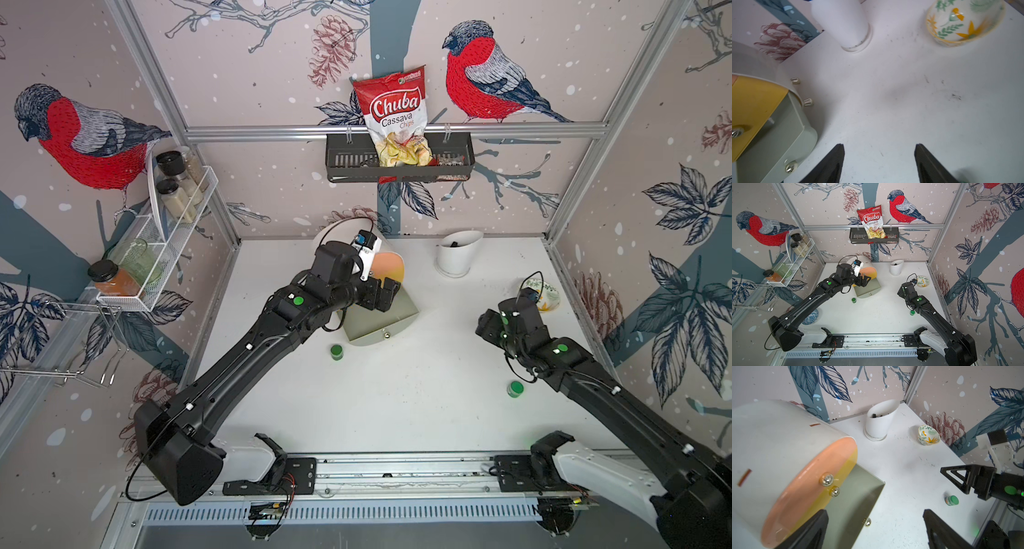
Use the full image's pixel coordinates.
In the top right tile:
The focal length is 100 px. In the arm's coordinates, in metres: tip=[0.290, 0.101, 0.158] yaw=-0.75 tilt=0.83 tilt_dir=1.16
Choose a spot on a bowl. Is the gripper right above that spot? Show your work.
Bowl: at (961, 23)
Going straight down, the gripper lands at: (902, 135)
Gap right in the image: about 0.151 m
Gap up in the image: about 0.230 m
Image right, in the arm's axes = (cos(yaw), sin(yaw)) = (cos(-0.75), sin(-0.75)) = (0.732, -0.682)
Image up, in the arm's axes = (-sin(yaw), cos(yaw)) = (0.682, 0.732)
Move = gap right * image right + gap up * image up = 0.151 * (0.732, -0.682) + 0.230 * (0.682, 0.732) = (0.267, 0.065) m
Goal = tip + move = (0.290, 0.101) + (0.267, 0.065) = (0.557, 0.166) m
Length of the move = sqrt(0.267^2 + 0.065^2) = 0.275 m
Lined up (within 0.02 m)? 0.275 >= 0.02, so no
